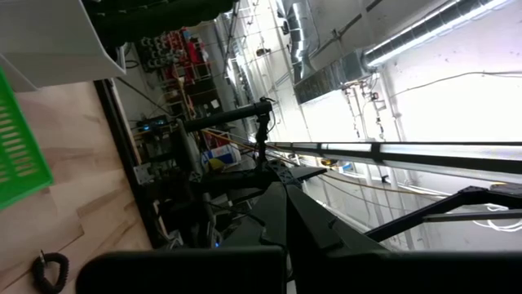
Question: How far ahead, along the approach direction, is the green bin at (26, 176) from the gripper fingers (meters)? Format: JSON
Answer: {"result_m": 0.156}

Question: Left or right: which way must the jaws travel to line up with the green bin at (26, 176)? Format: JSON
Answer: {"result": "left"}

